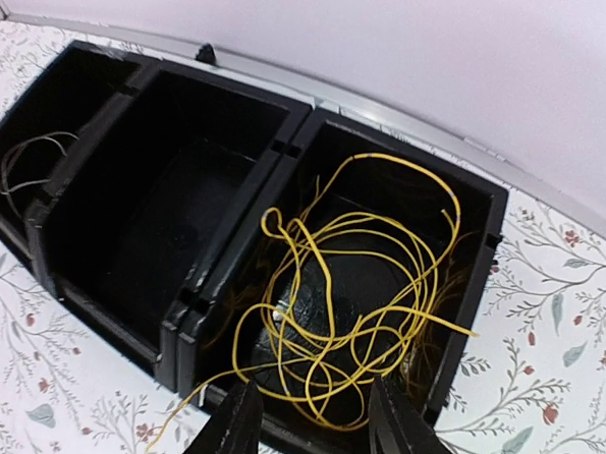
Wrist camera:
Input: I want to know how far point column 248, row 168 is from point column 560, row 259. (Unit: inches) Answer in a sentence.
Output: Between point column 248, row 168 and point column 560, row 259, the distance is 10.4 in.
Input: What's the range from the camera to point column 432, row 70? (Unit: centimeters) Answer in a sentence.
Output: Point column 432, row 70 appears at a camera distance of 24.6 cm.
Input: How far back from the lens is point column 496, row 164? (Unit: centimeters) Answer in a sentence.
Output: The depth of point column 496, row 164 is 28.2 cm.
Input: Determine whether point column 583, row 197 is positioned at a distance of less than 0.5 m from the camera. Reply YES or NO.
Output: YES
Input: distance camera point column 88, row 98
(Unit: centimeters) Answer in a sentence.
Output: Looking through the camera, point column 88, row 98 is about 27.6 cm away.
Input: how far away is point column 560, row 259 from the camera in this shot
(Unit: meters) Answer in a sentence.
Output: In this image, the depth of point column 560, row 259 is roughly 0.230 m.
